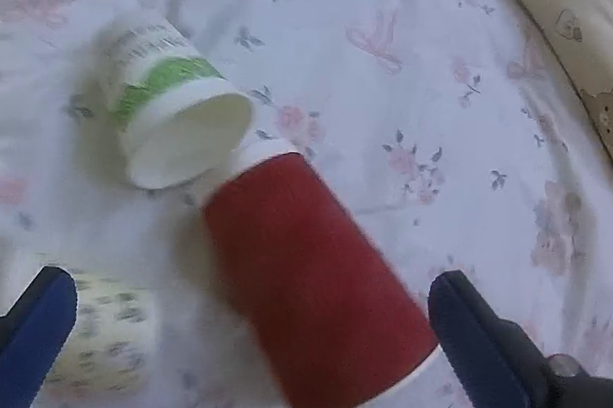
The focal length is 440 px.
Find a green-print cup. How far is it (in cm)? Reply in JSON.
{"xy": [179, 116], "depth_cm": 19.9}
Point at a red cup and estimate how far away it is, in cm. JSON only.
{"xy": [329, 311], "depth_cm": 16.7}
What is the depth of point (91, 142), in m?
0.23
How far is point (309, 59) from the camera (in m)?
0.29
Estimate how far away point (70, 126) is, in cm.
23.2
